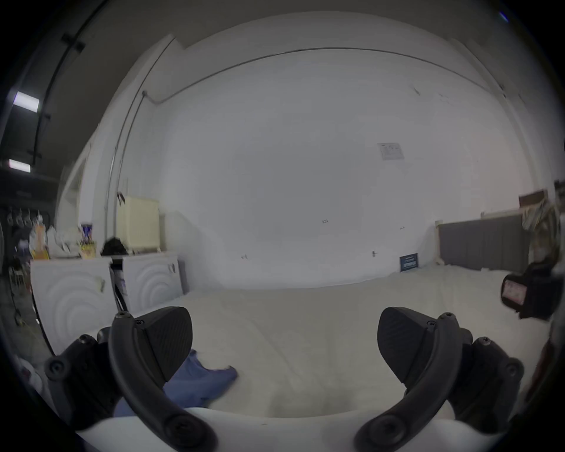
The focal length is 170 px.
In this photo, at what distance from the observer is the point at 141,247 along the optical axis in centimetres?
108.5

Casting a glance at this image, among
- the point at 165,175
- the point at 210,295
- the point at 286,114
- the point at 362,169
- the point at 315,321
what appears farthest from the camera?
the point at 165,175

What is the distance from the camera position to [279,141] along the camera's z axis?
1289 mm

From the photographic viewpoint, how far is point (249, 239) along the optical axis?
1.281 meters

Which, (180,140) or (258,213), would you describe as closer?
(258,213)

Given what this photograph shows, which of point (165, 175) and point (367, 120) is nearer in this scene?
point (367, 120)

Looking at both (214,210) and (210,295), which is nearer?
(210,295)

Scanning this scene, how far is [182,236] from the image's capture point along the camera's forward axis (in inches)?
55.35

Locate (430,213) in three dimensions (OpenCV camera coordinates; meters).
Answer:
(1.215, -0.110, 1.027)

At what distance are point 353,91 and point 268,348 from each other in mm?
2017

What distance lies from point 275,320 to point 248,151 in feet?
4.208

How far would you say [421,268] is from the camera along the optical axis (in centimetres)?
93.2

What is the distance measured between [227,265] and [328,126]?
144.6 cm

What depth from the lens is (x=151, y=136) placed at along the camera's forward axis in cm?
166.0

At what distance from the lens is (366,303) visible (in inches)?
26.55

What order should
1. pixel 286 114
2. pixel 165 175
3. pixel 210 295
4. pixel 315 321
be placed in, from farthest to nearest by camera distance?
1. pixel 165 175
2. pixel 286 114
3. pixel 210 295
4. pixel 315 321

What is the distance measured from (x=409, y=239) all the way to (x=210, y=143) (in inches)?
77.42

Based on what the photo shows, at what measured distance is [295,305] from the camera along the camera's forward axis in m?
0.802

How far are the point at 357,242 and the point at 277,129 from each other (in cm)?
113.4

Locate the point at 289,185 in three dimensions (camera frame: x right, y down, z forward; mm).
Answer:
(48, -313, 1253)

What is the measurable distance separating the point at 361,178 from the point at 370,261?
0.623 m

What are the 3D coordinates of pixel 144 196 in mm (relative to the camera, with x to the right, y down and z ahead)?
(-1704, -367, 1578)

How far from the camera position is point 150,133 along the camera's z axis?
1678mm
